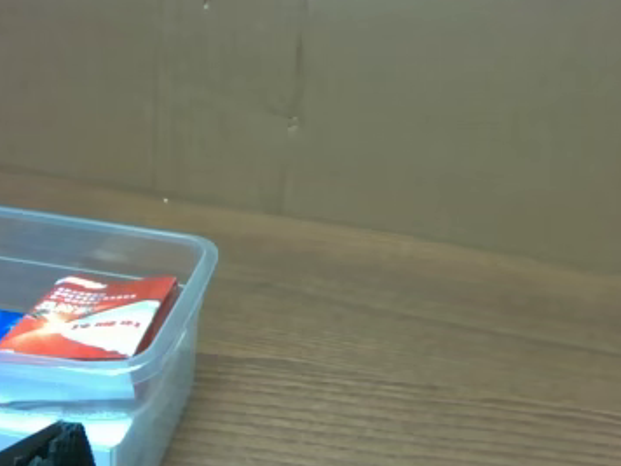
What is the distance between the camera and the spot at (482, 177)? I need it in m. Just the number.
0.607
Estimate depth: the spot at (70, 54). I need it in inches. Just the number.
24.6
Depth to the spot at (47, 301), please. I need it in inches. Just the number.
12.8
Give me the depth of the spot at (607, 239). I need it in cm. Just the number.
61.2
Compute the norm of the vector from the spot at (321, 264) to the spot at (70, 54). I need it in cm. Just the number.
35.3
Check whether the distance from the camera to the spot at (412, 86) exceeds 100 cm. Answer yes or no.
No
